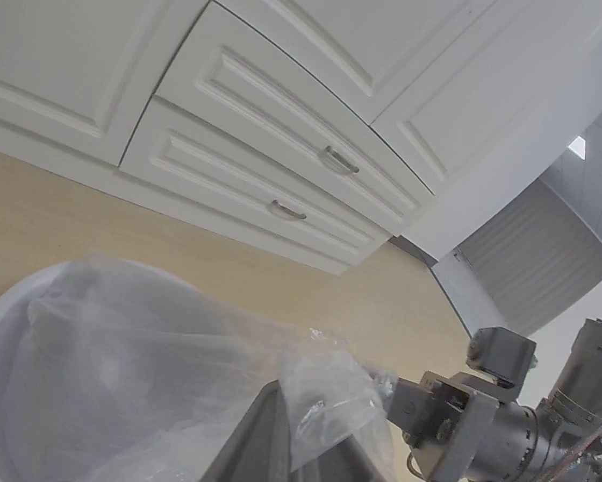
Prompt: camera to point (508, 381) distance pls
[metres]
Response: I'd estimate 0.137 m.

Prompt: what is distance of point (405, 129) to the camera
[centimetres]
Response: It's about 61.9 cm away.

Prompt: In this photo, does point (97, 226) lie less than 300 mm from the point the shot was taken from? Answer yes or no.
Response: no

